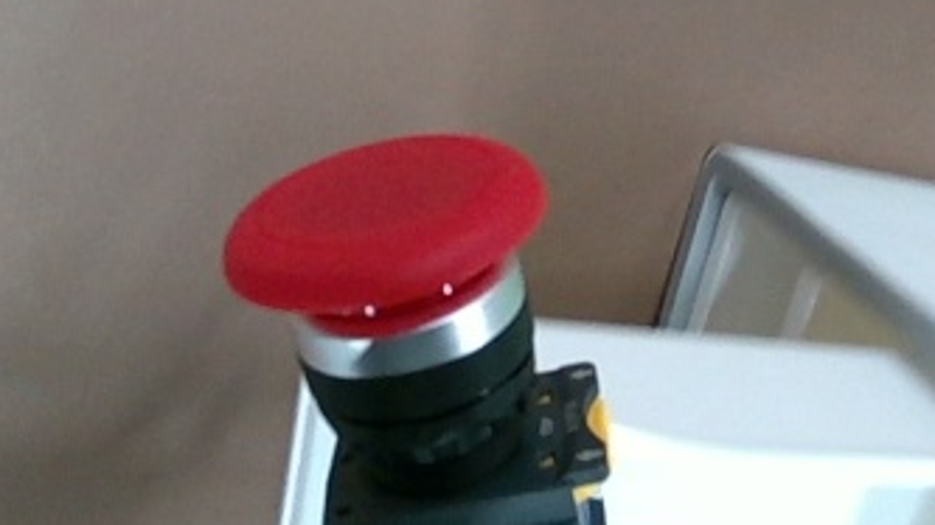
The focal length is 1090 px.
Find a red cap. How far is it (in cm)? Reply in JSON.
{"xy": [372, 240], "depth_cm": 12.7}
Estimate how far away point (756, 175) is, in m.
0.395
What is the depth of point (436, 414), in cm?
13.2
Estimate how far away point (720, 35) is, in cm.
41.1
